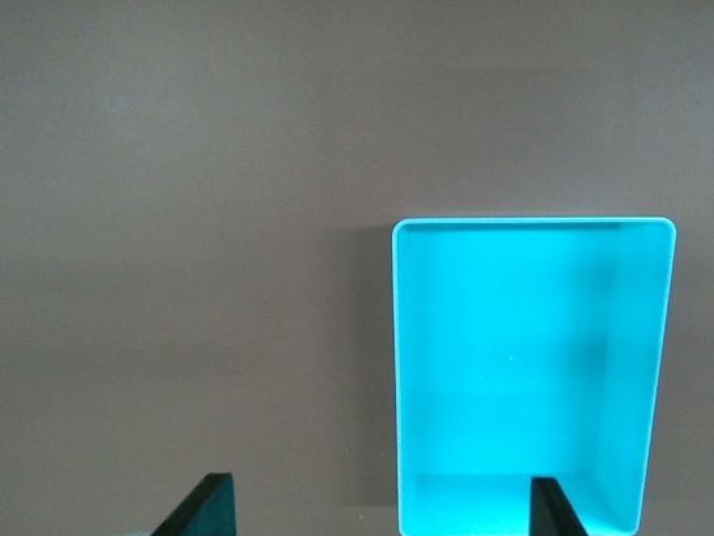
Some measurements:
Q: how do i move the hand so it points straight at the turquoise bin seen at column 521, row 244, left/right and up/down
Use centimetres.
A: Adjust 12.1 centimetres to the right and 8.0 centimetres up.
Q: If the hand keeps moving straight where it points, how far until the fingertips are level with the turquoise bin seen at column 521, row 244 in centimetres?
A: Close to 37.5 centimetres.
